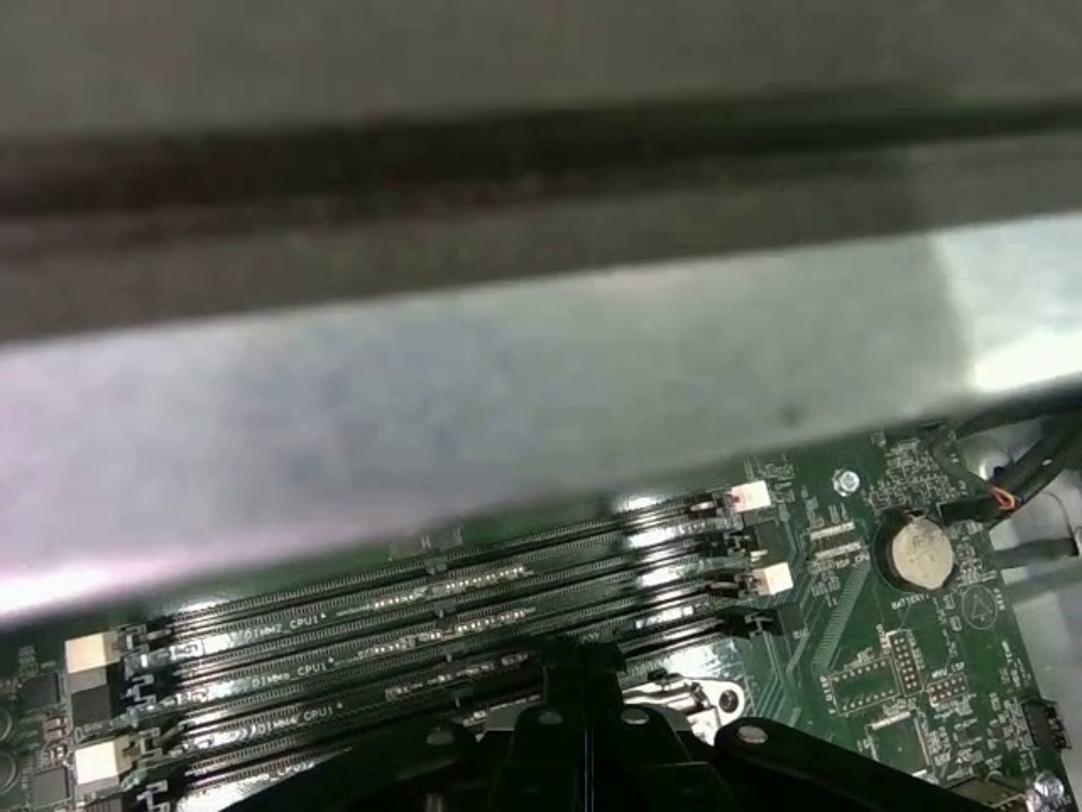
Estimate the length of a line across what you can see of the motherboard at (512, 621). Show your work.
Real span: about 24.0 cm
Opposite edges: (124, 621), (1015, 621)
Span in pixels = 1015 - 124 = 891 px
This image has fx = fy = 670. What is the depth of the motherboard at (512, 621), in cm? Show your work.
Depth = focal length * real span / span in pixels = 670 * 24.0 / 891 = 18.0 cm
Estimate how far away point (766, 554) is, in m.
0.168
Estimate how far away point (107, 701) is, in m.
0.131
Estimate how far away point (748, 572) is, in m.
0.168
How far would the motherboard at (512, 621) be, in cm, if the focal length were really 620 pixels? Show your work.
Depth = focal length * real span / span in pixels = 620 * 24.0 / 891 = 16.7 cm
